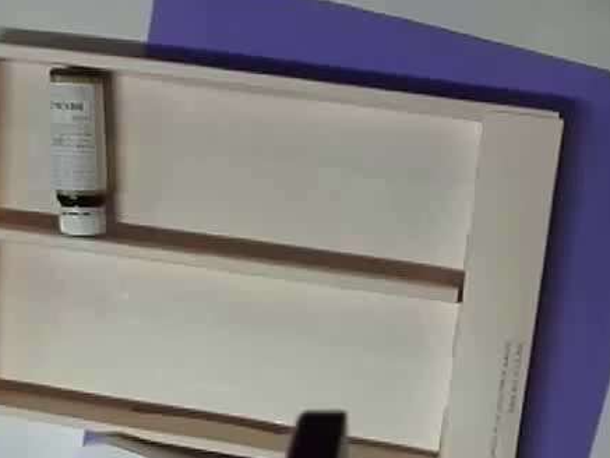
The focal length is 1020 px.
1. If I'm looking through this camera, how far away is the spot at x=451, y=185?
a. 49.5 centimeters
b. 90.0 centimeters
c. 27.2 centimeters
a
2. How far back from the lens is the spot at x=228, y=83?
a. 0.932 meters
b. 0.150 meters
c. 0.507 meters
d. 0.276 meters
c
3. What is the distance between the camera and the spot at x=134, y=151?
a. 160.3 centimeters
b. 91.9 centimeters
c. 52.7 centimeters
c
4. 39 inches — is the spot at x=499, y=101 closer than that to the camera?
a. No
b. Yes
b
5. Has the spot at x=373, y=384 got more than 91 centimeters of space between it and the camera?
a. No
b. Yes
a
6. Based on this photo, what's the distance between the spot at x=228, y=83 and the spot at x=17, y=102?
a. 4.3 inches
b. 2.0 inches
a
